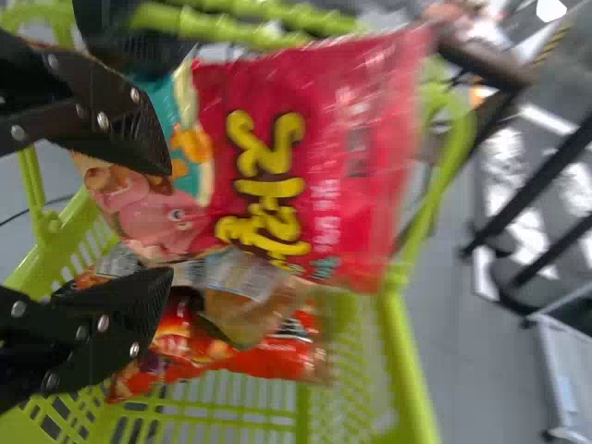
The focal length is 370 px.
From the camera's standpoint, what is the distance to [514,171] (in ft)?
9.73

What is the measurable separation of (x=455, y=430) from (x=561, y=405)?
43.8 centimetres

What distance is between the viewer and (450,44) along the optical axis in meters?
0.93

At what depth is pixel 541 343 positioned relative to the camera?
1.64m

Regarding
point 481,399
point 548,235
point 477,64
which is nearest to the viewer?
point 477,64

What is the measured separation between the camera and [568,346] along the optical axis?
5.085 feet

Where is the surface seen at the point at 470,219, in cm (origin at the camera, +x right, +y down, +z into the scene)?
(104.2, -0.1, 222.3)

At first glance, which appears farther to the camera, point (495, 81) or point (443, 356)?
point (443, 356)

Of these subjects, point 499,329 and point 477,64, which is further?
point 499,329

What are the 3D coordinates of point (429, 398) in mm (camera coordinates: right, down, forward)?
(460, 635, 1284)

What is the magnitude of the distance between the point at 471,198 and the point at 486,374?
4.251 feet

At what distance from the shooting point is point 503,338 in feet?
5.25

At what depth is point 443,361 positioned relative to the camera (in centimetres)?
141.5

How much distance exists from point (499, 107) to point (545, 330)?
110.4 centimetres

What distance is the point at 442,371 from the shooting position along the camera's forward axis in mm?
1382

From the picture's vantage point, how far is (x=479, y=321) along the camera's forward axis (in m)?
1.63

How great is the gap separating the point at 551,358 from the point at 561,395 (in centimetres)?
15.8

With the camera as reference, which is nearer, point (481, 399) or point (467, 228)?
point (481, 399)

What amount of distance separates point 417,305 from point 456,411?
43.4 centimetres

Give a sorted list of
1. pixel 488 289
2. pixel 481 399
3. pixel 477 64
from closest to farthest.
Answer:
1. pixel 477 64
2. pixel 481 399
3. pixel 488 289

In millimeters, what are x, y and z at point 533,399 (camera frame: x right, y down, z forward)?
(912, 704, 1412)

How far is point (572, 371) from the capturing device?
1.45 meters

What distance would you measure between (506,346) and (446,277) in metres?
0.38
